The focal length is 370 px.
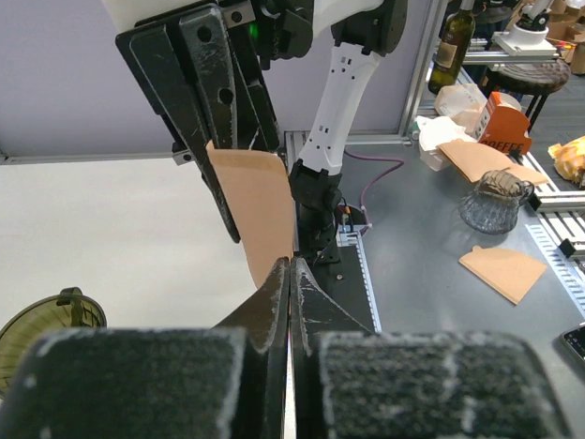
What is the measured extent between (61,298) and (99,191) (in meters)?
0.46

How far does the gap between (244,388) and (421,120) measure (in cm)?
95.5

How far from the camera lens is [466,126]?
2.905 feet

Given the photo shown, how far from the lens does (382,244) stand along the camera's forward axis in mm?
686

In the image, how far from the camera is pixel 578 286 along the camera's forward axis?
2.060 ft

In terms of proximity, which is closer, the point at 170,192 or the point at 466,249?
the point at 466,249

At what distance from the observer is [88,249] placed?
67.9 centimetres

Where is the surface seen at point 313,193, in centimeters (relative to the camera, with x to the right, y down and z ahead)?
(3.5, -4.2, 60.1)

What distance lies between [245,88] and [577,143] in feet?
8.11

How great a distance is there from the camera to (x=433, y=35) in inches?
29.47

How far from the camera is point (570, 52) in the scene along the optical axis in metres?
2.71

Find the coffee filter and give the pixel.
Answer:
[259, 209]

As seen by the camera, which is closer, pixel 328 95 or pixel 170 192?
pixel 328 95

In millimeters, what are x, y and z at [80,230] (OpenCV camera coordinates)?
(-413, 21, 709)

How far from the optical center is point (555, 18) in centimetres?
263.4

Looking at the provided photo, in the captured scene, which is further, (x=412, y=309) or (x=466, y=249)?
(x=466, y=249)

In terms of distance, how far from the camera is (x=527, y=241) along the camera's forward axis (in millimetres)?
696

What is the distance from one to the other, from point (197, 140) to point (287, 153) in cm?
66.4
